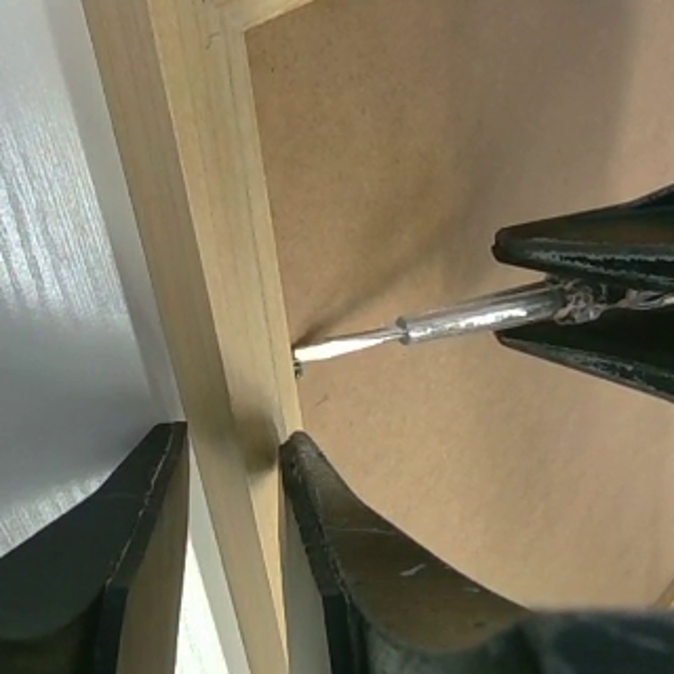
### How far to the side of the end effector does the brown backing lie? Measure in millimeters. Use signs: + is right.
+117

### Would the gripper still be short of the brown backing after advancing 60 mm in the direction it points? (yes/no)
yes

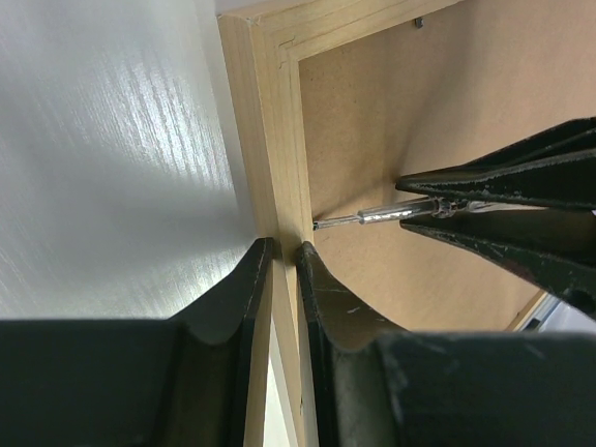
### How far to the side of the end effector does the brown backing lie? Measure in millimeters. Positive means right.
+122

### Would the gripper still be short of the brown backing after advancing 150 mm in the direction it points? (yes/no)
no

